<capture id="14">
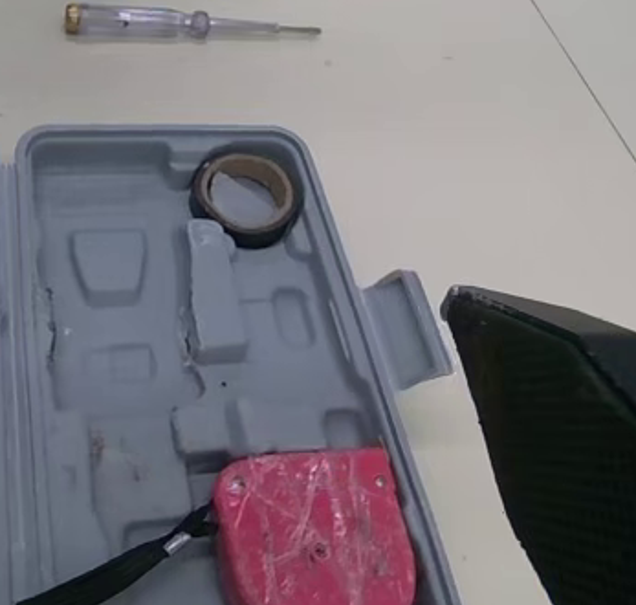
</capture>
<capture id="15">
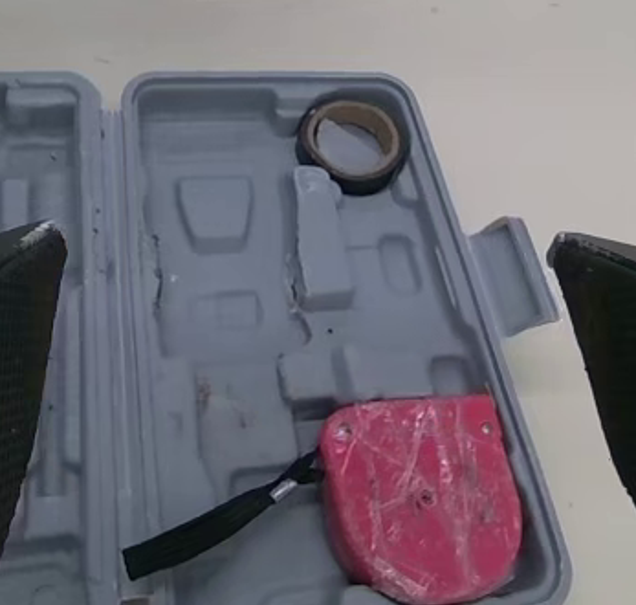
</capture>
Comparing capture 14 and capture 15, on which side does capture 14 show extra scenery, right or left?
Right.

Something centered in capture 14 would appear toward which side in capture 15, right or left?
Right.

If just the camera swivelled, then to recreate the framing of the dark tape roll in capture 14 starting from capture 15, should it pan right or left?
Right.

